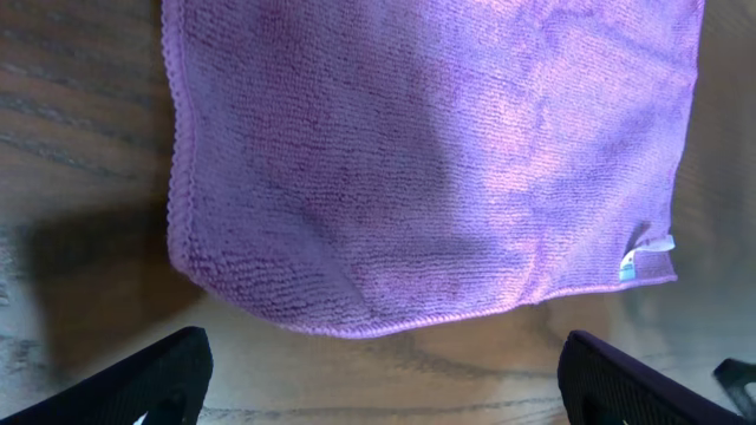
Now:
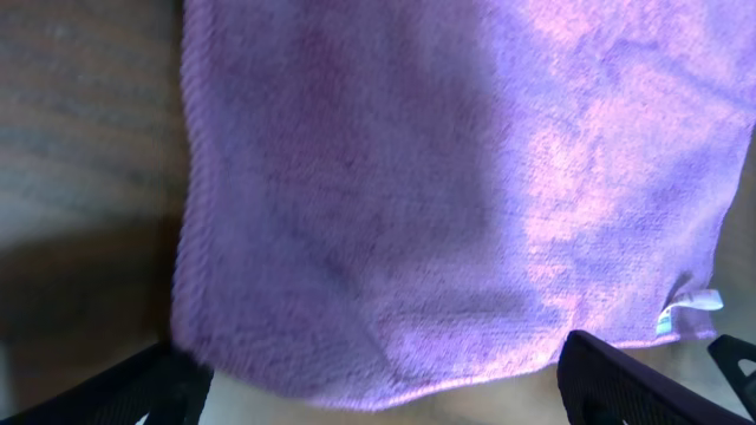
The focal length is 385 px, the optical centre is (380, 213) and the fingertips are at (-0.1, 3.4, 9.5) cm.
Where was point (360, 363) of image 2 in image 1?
[337, 293]
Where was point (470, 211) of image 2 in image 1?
[429, 164]
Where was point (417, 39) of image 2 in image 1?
[366, 13]
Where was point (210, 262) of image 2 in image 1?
[197, 197]
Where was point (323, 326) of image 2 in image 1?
[300, 260]
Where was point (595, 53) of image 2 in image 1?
[534, 21]
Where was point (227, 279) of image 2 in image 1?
[212, 214]
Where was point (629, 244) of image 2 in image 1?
[582, 193]
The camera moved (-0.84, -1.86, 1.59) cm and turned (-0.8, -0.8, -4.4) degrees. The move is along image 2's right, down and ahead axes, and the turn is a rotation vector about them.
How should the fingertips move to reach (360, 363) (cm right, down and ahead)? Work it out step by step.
Match in image 1: (337, 293)
Lens distortion: small
Without the rotation = (337, 293) rotated by (0.8, 0.8, 4.4) degrees = (337, 284)
Shift in y = 284 - 363 = -79 px
Pixels from centre = 284 - 213 = 71 px
Depth = (focal length * move down - pixels from centre * move ahead) / shift = (385 * (-1.86) - 71 * 1.59) / (-79) = (-716.1 - 112.89) / (-79) = -828.99 / (-79) = 10.5 cm
Right of the camera = (x - centre x) * depth / focal length = (360 - 380) * 10.5 / 385 = -0.5 cm
Down from the camera = (y - centre y) * depth / focal length = (363 - 213) * 10.5 / 385 = 4.1 cm
From the fingertips = (right, down, depth) - fingertips = (-0.5, 4.1, 10.5) - (-0.1, 3.4, 9.5) = (-0.4, 0.7, 1.0) cm
If I closed now, would that point be between the fingertips? maybe
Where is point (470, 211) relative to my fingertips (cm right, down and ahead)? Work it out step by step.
Match in image 1: (429, 164)
Lens distortion: small
Without the rotation = (429, 164) rotated by (0.8, 0.8, 4.4) degrees = (438, 163)
Shift in y = 163 - 211 = -48 px
Pixels from centre = 163 - 213 = -50 px
Depth = (focal length * move down - pixels from centre * move ahead) / shift = (385 * (-1.86) - (-50) * 1.59) / (-48) = (-716.1 - (-79.5)) / (-48) = -636.6 / (-48) = 13.3 cm
Right of the camera = (x - centre x) * depth / focal length = (470 - 380) * 13.3 / 385 = 3.1 cm
Down from the camera = (y - centre y) * depth / focal length = (211 - 213) * 13.3 / 385 = -0.1 cm
From the fingertips = (right, down, depth) - fingertips = (3.1, -0.1, 13.3) - (-0.1, 3.4, 9.5) = (3.2, -3.5, 3.8) cm
If I closed now, would that point be between the fingertips? no
